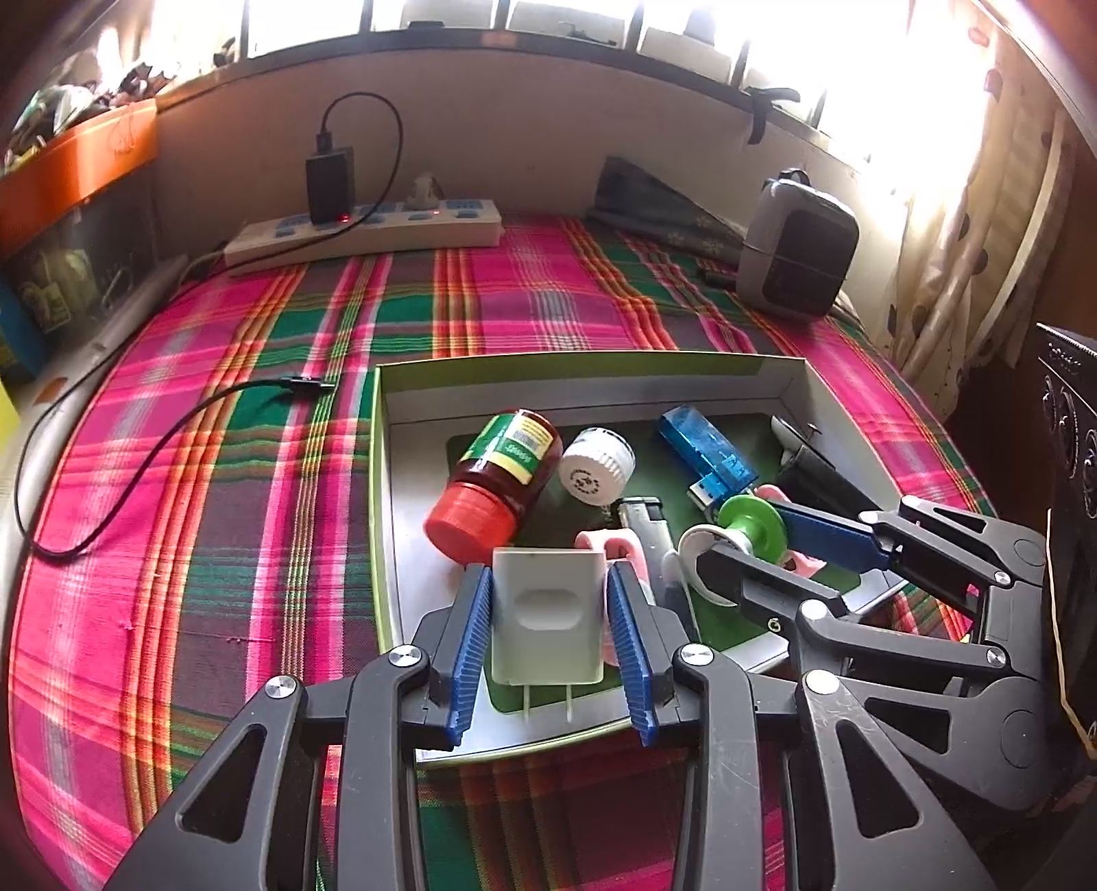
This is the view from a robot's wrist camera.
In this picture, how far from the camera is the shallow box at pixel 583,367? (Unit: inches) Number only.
7.4
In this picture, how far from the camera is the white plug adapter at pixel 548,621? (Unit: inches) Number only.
4.3
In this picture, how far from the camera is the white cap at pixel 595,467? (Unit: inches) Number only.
6.2
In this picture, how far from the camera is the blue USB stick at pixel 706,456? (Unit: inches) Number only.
7.1
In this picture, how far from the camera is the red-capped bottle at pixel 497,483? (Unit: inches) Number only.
5.4
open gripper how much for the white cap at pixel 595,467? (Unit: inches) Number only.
1.0
